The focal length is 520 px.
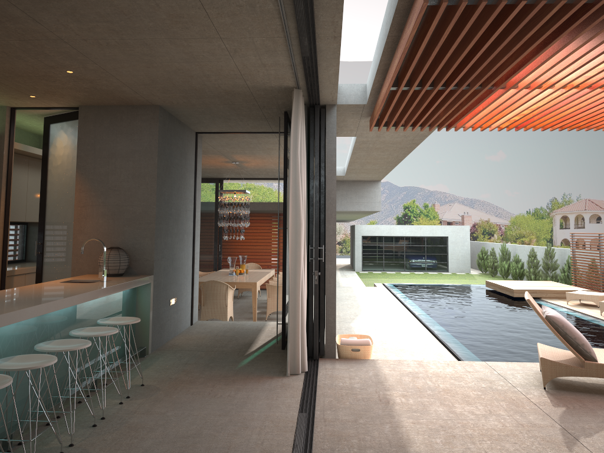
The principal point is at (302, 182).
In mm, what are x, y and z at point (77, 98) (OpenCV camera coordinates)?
(-2616, -979, 6077)

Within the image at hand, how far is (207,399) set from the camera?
14.6 ft

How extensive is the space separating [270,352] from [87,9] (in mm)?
4259

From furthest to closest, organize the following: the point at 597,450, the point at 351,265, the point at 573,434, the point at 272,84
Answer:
the point at 351,265
the point at 272,84
the point at 573,434
the point at 597,450

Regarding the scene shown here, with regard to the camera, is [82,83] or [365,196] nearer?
[82,83]

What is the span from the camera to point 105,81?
536cm

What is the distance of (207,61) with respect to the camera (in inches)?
185

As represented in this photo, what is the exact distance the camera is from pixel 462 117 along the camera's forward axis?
6023mm

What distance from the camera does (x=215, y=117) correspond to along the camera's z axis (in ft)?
23.0

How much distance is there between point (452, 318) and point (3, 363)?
899 cm

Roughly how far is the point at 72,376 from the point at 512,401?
3.67 metres

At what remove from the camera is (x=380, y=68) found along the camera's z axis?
486 centimetres

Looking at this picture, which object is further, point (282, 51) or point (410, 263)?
point (410, 263)

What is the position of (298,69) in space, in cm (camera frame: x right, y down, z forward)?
(-3, -106, 491)

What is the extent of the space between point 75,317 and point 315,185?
9.26 ft

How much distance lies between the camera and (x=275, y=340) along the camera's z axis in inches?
270

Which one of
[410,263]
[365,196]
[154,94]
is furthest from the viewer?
[410,263]

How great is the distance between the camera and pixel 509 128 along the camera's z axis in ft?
22.0

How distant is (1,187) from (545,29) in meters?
6.13

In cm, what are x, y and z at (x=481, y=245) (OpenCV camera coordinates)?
(1106, 385, 3222)

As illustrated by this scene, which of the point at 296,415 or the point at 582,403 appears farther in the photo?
the point at 582,403

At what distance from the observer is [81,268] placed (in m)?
6.22

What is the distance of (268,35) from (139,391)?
3.29 metres
